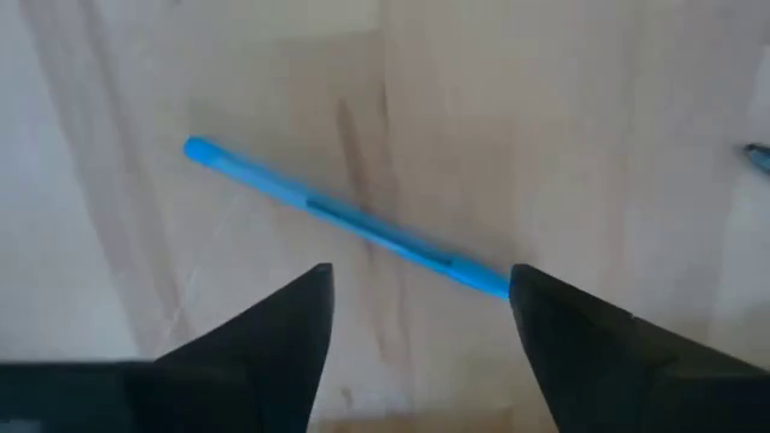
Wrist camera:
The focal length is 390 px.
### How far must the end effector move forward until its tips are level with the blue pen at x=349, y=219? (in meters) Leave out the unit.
0.047

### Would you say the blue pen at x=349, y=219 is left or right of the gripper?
left

